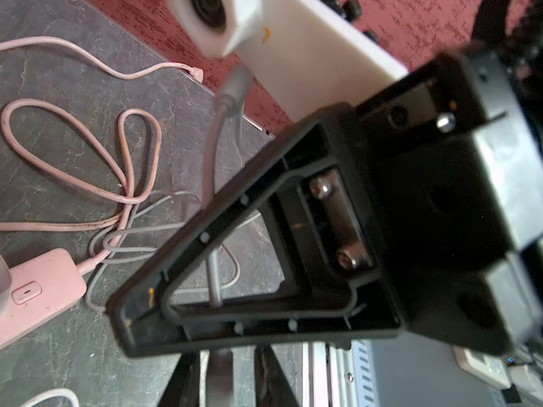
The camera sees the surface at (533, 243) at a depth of 7.6cm.
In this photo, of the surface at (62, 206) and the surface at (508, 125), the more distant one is the surface at (62, 206).
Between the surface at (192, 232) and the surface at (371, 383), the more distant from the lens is the surface at (371, 383).
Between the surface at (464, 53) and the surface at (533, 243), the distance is 4.3cm.
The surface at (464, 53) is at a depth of 7.4cm.
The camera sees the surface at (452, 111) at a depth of 7.9cm.
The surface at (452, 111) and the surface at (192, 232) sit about 7.2cm from each other.
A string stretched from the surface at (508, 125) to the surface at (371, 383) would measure 43.9cm.
